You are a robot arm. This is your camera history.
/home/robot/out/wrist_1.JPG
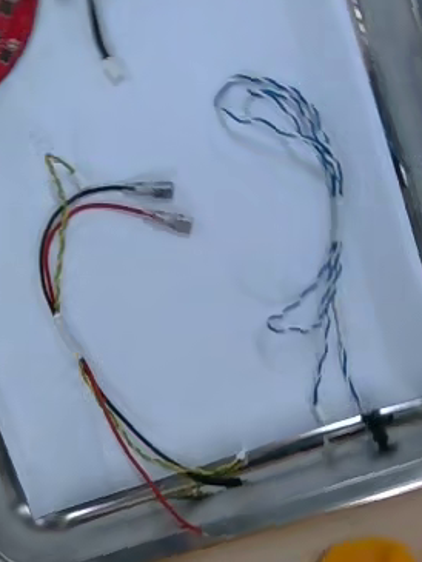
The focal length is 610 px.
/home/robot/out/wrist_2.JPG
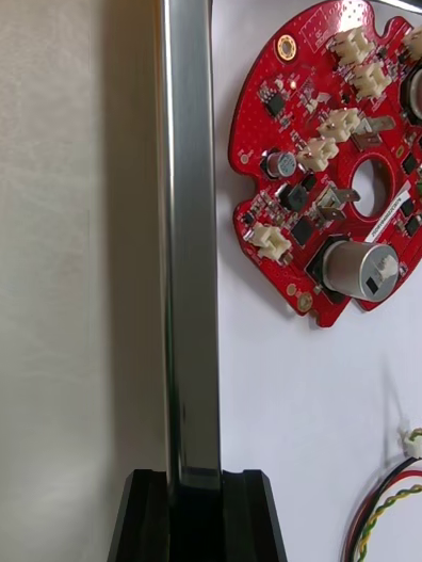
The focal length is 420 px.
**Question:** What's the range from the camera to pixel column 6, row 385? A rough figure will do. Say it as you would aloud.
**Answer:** Ten centimetres.

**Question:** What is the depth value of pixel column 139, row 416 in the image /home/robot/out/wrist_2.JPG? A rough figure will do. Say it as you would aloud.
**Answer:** Eleven centimetres.

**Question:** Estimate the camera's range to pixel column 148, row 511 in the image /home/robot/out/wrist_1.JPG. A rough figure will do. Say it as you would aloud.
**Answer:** Twenty-eight centimetres.

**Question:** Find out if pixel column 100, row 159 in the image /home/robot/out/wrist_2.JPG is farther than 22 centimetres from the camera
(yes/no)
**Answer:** No.

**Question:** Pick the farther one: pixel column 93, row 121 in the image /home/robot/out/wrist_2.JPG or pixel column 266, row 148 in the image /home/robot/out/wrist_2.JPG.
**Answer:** Pixel column 266, row 148 in the image /home/robot/out/wrist_2.JPG.

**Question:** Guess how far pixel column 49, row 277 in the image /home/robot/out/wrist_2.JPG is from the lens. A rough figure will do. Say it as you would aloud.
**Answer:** Ten centimetres.

